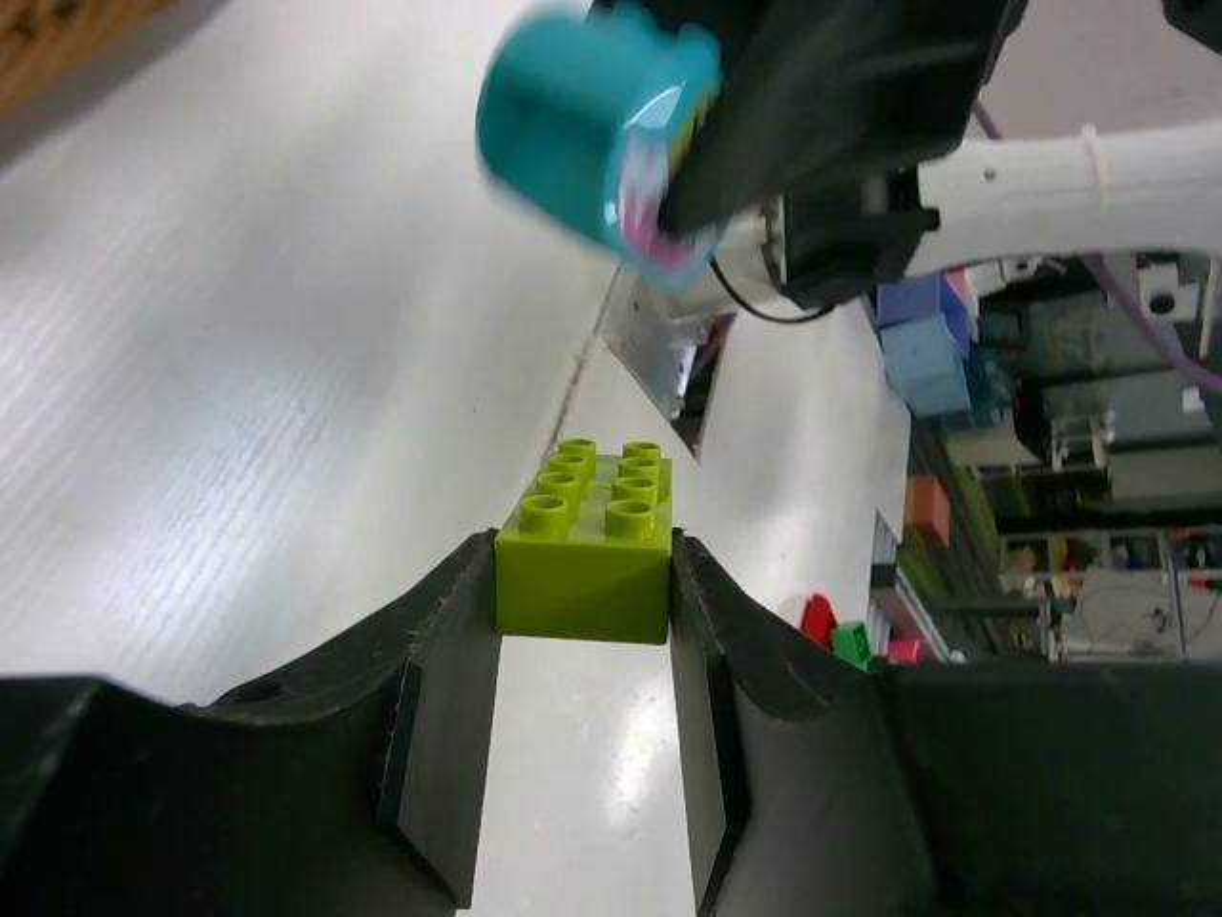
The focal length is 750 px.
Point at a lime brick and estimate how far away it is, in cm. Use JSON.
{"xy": [583, 545], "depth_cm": 13.2}
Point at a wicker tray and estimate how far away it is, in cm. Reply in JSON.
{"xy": [48, 37], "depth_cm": 17.0}
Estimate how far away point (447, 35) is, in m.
0.364
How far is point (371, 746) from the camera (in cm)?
6.6
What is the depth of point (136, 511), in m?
0.228
